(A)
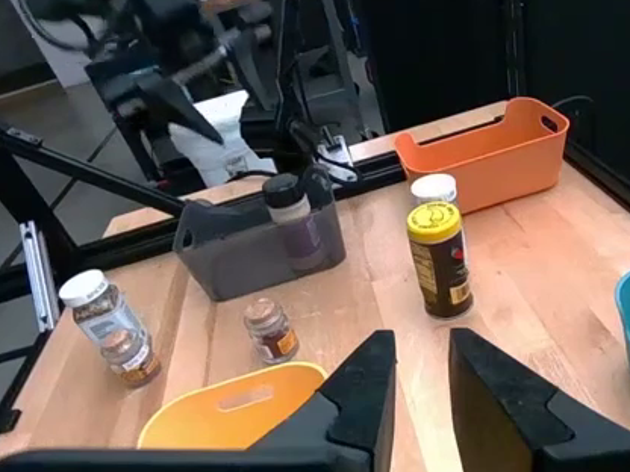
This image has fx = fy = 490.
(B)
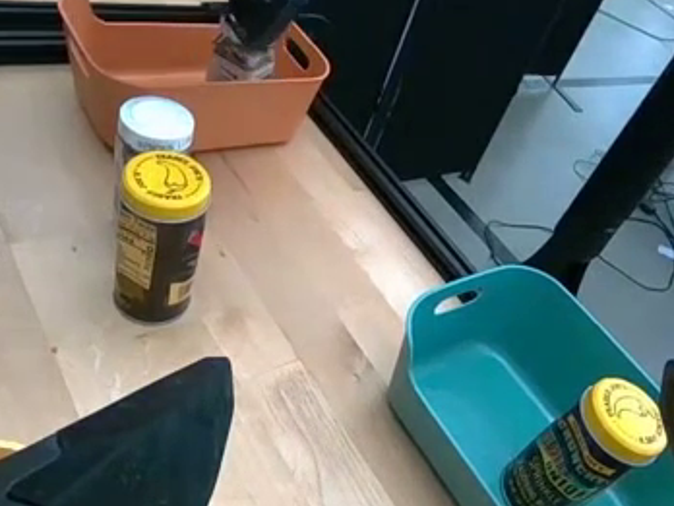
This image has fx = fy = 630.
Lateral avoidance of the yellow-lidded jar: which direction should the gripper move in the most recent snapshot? left
